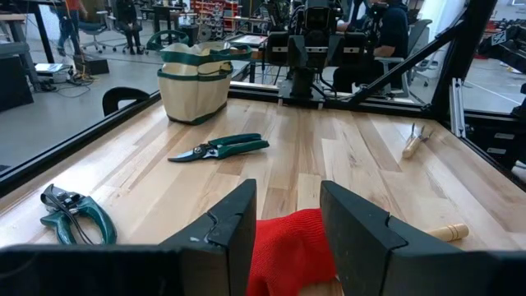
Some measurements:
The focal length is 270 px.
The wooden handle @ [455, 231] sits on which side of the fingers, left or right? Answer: Right
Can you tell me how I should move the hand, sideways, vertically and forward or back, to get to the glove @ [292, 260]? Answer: Right: 0.013 m; down: 0.102 m; forward: 0.076 m
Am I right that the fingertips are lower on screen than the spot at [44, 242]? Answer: No
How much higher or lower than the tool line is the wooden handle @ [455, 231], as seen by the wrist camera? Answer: Down: 0.140 m
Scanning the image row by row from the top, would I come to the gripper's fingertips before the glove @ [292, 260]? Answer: Yes
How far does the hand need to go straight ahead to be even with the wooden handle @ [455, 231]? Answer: 0.163 m
